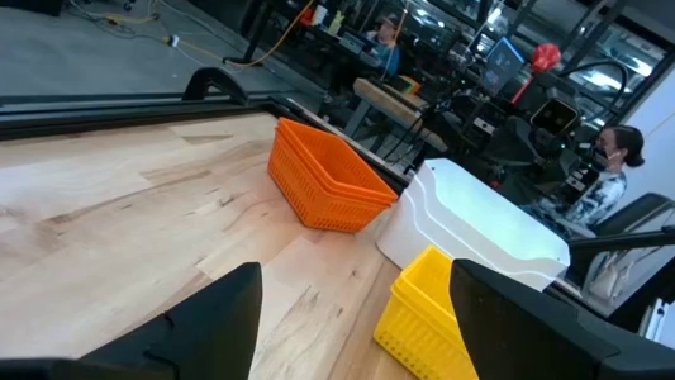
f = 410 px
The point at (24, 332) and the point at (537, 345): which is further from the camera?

the point at (24, 332)

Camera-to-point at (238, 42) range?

about 444.2 cm

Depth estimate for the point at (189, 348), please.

about 6.1 cm

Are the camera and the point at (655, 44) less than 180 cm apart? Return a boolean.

false

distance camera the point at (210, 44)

about 411.7 cm

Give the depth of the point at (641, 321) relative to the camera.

about 67.9 cm

